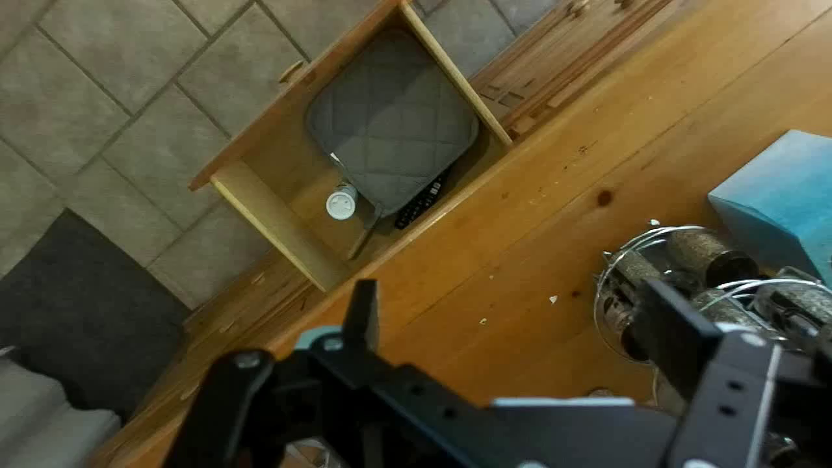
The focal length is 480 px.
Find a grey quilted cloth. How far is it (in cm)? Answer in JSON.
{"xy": [391, 119], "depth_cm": 70.3}
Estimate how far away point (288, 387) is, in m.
0.11
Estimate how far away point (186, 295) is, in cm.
147.8
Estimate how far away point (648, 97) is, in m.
0.49
